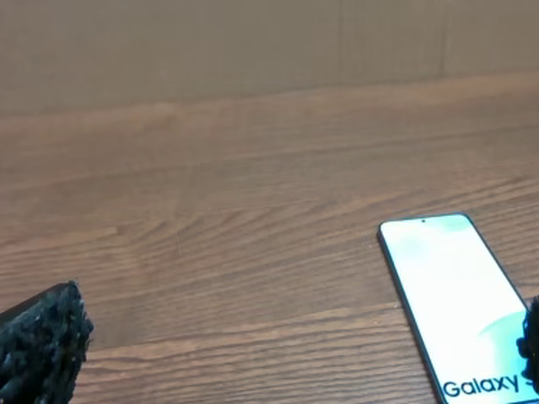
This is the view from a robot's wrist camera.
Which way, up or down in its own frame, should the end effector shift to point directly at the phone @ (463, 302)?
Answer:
Down.
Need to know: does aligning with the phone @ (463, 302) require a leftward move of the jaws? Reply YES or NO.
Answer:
NO.
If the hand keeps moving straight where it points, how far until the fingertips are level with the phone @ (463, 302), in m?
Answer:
About 0.156 m.
